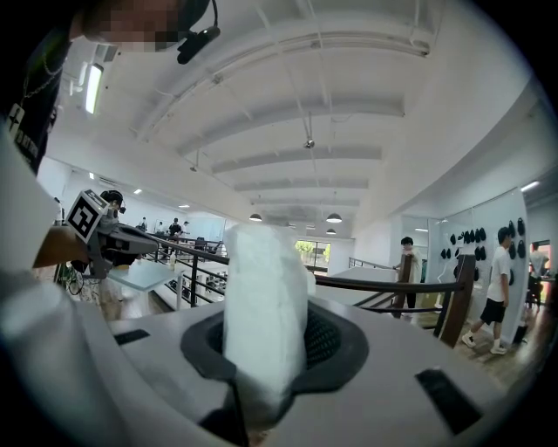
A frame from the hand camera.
Is distance camera to pixel (215, 295) smaller than 3.3 m?

no

Where along the depth axis is pixel (282, 111), counting from the camera? No need to be exact.

around 2.0 m

How far are pixel (387, 237) and pixel (282, 111) from each other? No need to be exact.

around 3.9 m

Camera distance of pixel (269, 137)? No need to be exact.

around 2.9 m

For this image, determine the depth of pixel (387, 237). No need to be exact.

around 2.9 m

Pixel (395, 221): less than 4.3 m from camera?

yes

Judging from the image, how far is pixel (269, 137) from pixel (230, 161)? No need to be exact.

around 1.9 m

